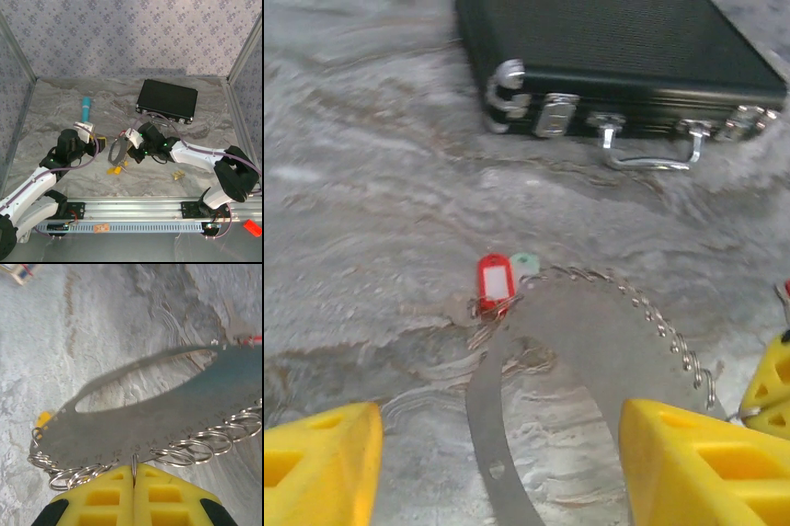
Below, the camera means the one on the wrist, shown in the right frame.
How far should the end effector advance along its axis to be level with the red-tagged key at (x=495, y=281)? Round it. About 18 cm along the axis.
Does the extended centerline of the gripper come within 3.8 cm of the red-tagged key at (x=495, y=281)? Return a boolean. false
